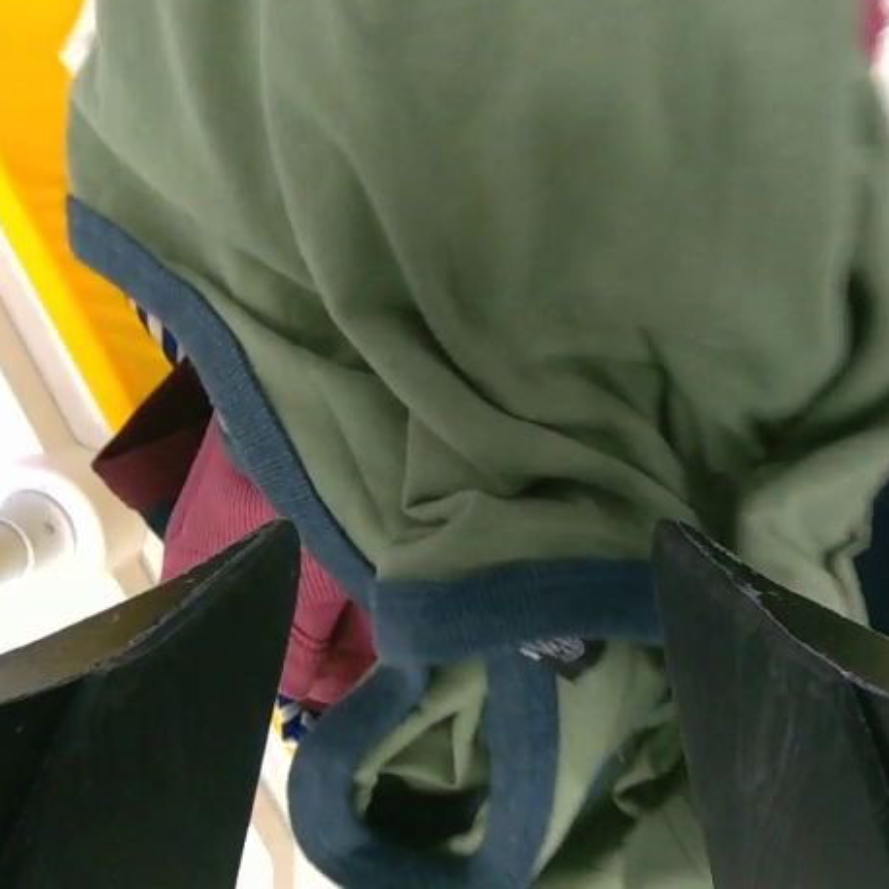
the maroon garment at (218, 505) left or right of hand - left
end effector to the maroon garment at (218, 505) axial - 37 mm
